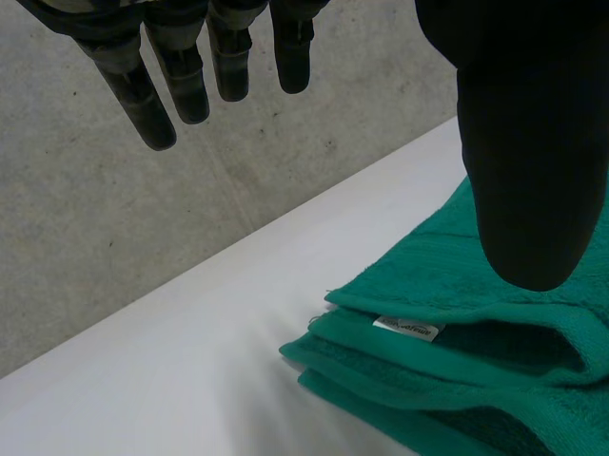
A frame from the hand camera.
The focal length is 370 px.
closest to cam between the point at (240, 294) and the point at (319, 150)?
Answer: point at (240, 294)
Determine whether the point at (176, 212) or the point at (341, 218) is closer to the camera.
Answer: point at (341, 218)
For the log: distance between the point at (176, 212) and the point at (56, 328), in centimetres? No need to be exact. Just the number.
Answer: 25
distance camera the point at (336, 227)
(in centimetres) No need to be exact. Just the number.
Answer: 51
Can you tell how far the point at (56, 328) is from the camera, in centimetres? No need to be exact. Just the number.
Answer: 57
